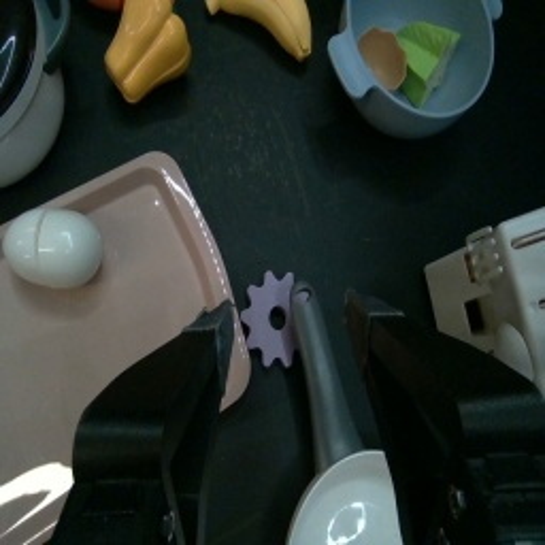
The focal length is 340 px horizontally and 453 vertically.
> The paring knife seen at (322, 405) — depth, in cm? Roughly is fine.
22 cm
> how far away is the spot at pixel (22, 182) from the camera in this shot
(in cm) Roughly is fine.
24 cm
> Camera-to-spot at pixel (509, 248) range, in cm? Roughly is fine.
17 cm
